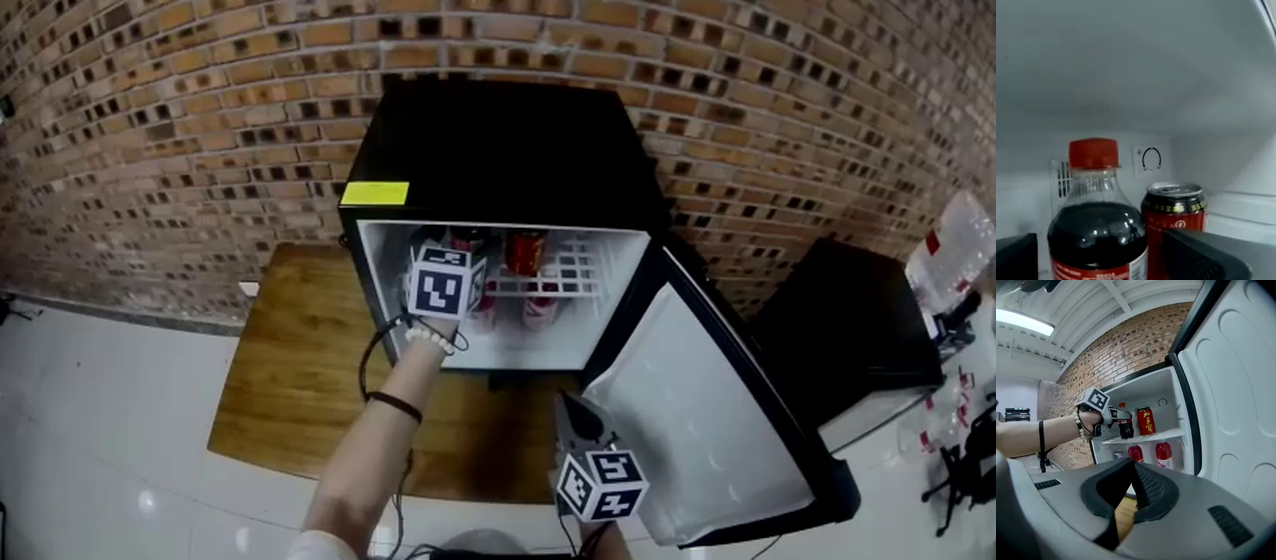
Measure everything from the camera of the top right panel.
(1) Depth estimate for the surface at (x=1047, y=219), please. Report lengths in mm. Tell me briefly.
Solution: The camera is separated from the surface at (x=1047, y=219) by 162mm.
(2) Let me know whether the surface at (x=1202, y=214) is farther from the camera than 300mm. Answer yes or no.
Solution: no
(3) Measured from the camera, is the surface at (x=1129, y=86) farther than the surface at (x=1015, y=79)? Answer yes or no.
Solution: yes
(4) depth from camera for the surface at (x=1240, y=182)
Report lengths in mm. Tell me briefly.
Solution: The z-distance from the camera to the surface at (x=1240, y=182) is 221mm.
